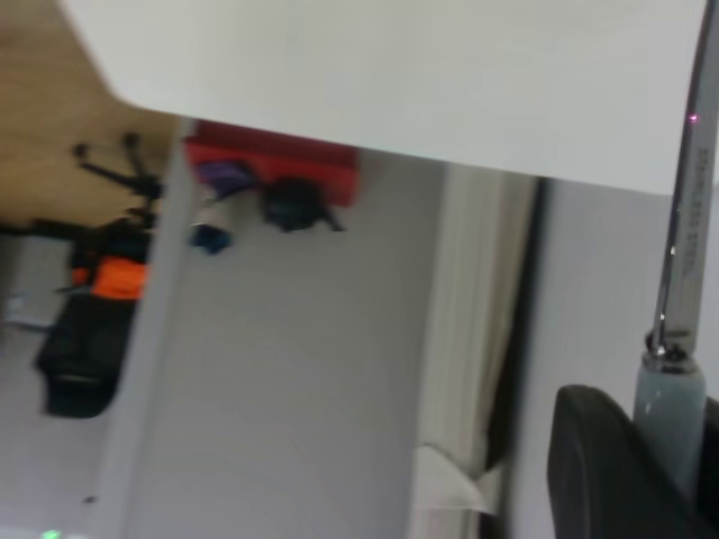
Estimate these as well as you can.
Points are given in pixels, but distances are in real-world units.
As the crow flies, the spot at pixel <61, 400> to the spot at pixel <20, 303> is 0.74 metres.
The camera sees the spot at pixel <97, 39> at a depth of 0.60 metres.
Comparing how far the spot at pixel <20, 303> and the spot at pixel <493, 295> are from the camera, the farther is the spot at pixel <20, 303>.
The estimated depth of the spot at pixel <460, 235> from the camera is 1.36 metres.
